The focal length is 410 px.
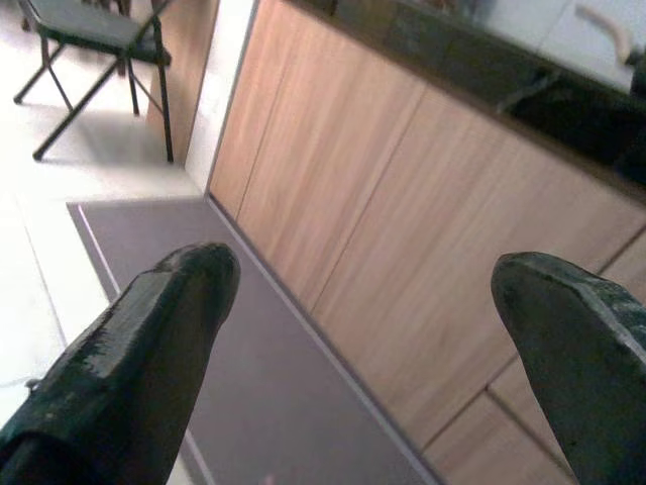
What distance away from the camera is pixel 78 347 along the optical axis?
60 millimetres

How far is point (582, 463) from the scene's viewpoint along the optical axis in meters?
0.073

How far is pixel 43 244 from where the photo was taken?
1020 millimetres

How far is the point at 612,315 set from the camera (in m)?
0.066

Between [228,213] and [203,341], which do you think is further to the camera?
[228,213]

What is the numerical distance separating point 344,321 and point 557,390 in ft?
3.152

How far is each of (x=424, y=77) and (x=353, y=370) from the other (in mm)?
695

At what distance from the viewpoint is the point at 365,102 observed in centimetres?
89.6

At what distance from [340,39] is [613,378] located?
976 millimetres

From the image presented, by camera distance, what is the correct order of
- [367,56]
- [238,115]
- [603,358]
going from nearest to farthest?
[603,358] < [367,56] < [238,115]

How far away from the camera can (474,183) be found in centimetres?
74.6

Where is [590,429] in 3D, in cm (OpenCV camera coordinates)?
(4.6, 3.3, 7.0)

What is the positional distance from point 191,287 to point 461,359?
32.25 inches

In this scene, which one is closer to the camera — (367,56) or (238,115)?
(367,56)

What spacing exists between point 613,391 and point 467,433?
868 millimetres

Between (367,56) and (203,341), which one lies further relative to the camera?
(367,56)

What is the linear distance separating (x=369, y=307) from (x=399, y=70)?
0.523 metres

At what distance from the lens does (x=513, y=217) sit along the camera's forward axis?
702 mm

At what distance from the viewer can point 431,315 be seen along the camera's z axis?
2.766 ft

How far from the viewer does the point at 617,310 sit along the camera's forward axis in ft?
0.221

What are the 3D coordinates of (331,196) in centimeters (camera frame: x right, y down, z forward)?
(1.8, -10.3, 100.2)

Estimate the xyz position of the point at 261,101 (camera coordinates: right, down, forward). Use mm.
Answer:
(-176, -386, 1147)

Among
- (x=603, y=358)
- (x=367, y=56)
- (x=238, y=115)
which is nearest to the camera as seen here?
(x=603, y=358)
